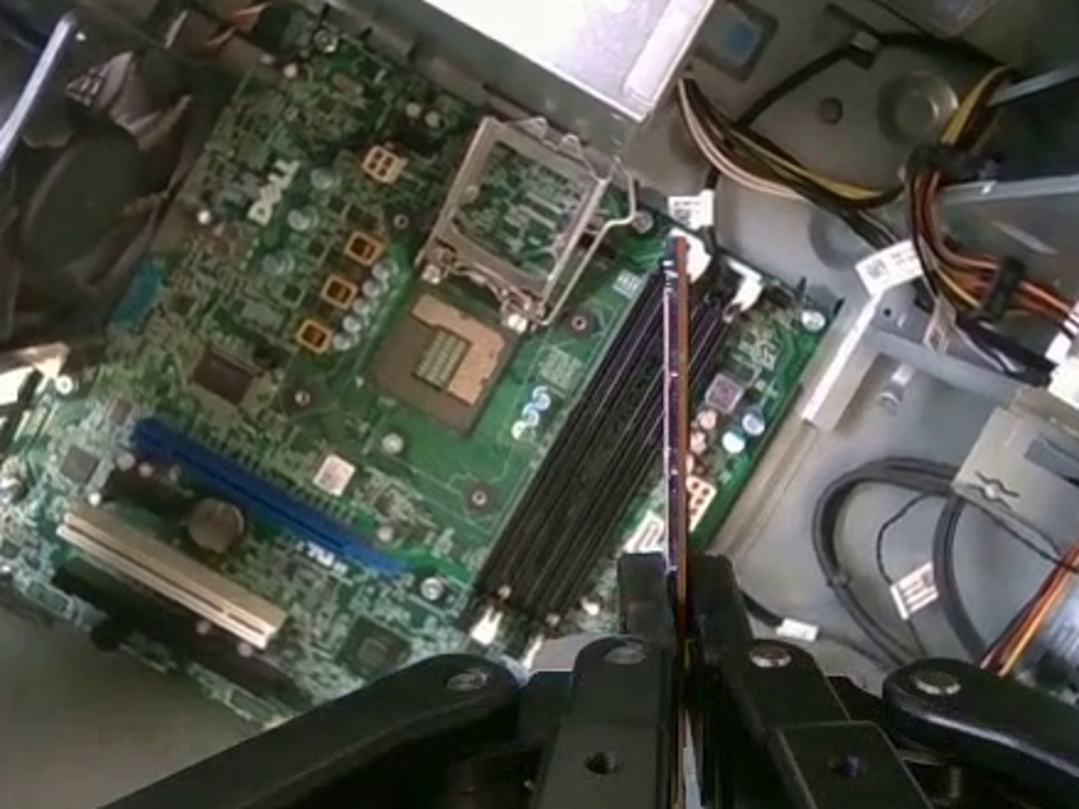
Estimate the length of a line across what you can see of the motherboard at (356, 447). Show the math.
True size ≈ 24.3 cm
Endpoints: (232, 706), (516, 119)
Apparent size = √((516 − 232)² + (706 − 119)²) = 652 px
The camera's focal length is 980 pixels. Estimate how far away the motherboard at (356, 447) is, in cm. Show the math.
Distance from the camera = focal length × true size ÷ apparent size = 980 × 24.3 ÷ 652 = 36.5 cm
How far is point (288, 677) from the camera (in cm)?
36.1
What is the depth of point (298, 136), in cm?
35.1
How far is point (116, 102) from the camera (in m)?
0.246
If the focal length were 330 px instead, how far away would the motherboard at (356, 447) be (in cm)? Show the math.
Distance from the camera = focal length × true size ÷ apparent size = 330 × 24.3 ÷ 652 = 12.3 cm
